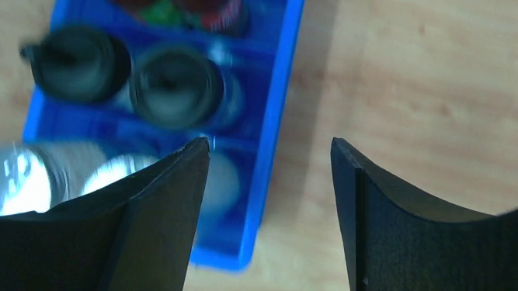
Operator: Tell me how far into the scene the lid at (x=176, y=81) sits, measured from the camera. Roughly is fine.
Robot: About 0.22 m.
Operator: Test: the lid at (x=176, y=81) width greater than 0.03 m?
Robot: Yes.
